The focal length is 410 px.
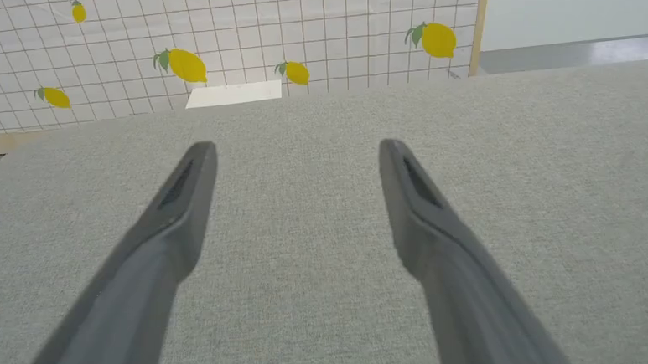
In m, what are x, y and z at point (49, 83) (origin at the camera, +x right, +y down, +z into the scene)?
(-0.676, -0.240, 0.915)

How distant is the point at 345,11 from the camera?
0.886m

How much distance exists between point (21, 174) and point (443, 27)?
881mm

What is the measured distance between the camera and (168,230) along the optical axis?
7.7cm

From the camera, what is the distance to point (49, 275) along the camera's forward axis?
28.2 centimetres

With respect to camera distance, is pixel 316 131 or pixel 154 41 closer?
pixel 316 131

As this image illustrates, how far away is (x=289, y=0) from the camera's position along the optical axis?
0.853m

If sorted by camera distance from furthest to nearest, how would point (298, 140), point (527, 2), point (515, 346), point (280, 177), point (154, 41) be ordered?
point (527, 2) → point (154, 41) → point (298, 140) → point (280, 177) → point (515, 346)

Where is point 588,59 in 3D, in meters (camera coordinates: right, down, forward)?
(0.782, -0.363, 1.235)

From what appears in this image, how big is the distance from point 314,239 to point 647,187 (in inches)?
9.49

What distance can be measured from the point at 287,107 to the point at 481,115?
7.71 inches

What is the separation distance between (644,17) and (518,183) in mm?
1236

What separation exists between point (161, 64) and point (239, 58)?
0.188 m

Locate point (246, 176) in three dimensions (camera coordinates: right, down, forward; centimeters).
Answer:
(-6.6, -0.5, 34.5)

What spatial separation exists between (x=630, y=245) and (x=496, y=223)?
0.253 feet

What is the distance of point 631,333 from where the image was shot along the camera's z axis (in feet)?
0.773

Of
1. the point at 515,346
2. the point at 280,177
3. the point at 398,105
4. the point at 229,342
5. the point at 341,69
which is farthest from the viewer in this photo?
the point at 341,69

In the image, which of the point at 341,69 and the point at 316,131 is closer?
the point at 316,131

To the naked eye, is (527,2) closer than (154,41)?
No

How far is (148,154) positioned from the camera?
0.387m

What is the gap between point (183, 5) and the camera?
2.722ft

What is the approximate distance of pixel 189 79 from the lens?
95.1 centimetres

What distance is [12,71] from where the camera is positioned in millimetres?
883
